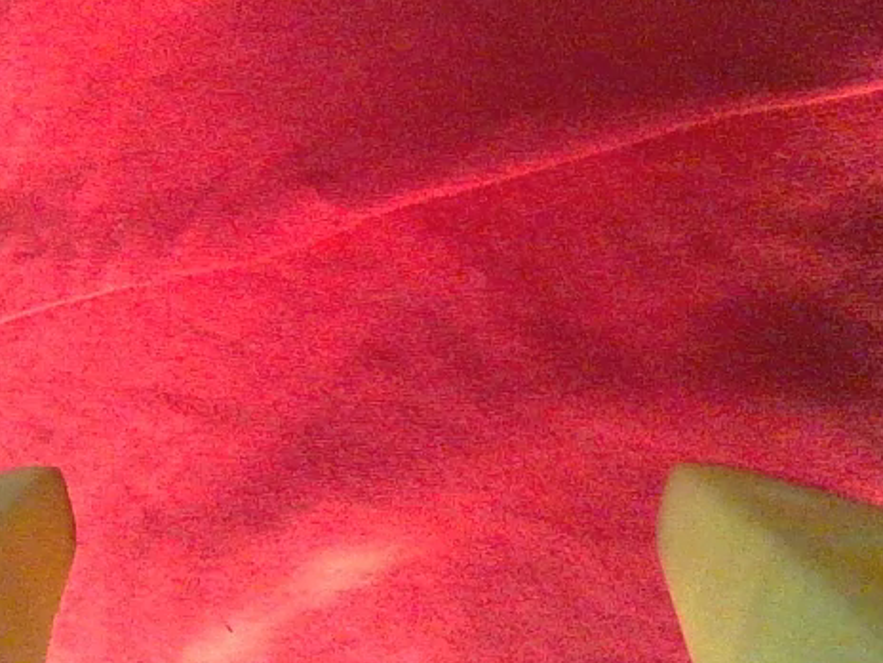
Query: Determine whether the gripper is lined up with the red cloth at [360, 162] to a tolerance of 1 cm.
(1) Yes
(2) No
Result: (2)
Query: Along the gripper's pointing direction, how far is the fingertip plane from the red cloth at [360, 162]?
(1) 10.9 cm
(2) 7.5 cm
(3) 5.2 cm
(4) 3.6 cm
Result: (3)
